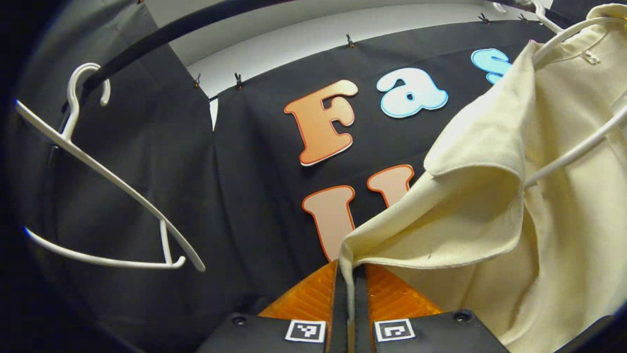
Q: Tell me the distance between the camera and the spot at (206, 303). In m, please.
A: The spot at (206, 303) sits 0.460 meters from the camera.
Q: Compute the norm of the vector from the spot at (206, 303) to the spot at (191, 129). In m, please.
A: Straight-line distance, the spot at (206, 303) to the spot at (191, 129): 0.676 meters.
Q: As seen in the photo, which lies farther from the camera: the spot at (260, 131) or the spot at (354, 115)?
A: When the spot at (260, 131) and the spot at (354, 115) are compared by camera distance, the farther is the spot at (260, 131).
Q: The spot at (458, 71) — depth? In m, please.
A: The camera's distance to the spot at (458, 71) comes out to 0.598 meters.
Q: What is the depth value of the spot at (386, 63)? In m, please.
A: Judging by eye, the spot at (386, 63) is 0.731 meters from the camera.
Q: how far away is the spot at (260, 131) from the spot at (264, 203)
In m, please.
A: The spot at (260, 131) lies at a distance from the spot at (264, 203) of about 0.310 meters.
